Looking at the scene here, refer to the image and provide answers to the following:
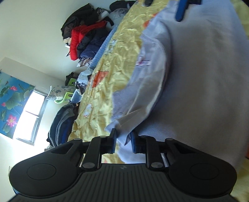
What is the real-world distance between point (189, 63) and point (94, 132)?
0.949ft

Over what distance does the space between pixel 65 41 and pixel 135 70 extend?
6.041ft

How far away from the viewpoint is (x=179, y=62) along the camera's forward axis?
0.149 meters

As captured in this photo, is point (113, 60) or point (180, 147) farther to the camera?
point (113, 60)

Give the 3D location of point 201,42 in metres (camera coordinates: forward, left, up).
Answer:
(0.120, -0.111, 0.087)

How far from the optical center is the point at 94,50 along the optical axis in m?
1.277

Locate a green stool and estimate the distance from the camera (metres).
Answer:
(64, 98), 1.822 metres

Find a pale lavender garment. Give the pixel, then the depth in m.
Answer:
(194, 69), 0.126 m

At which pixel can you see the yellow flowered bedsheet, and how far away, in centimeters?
(118, 51), 40.6 centimeters

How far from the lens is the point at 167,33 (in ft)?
0.619

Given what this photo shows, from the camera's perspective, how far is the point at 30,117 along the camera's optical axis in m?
1.590

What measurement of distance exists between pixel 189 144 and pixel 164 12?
29.0cm

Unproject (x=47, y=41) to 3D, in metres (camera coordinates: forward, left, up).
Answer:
(1.740, 1.524, 1.258)

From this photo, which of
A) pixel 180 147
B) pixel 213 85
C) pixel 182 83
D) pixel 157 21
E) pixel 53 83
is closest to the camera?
pixel 180 147

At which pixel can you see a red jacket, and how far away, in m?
(78, 40), 1.265 m

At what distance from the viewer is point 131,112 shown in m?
0.162

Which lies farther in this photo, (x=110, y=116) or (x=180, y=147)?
(x=110, y=116)

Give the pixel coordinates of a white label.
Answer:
(143, 63)

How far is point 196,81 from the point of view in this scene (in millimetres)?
120

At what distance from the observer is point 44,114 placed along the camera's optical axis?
5.928 feet

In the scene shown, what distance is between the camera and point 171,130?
12.9 centimetres

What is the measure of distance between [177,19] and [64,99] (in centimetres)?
202.2
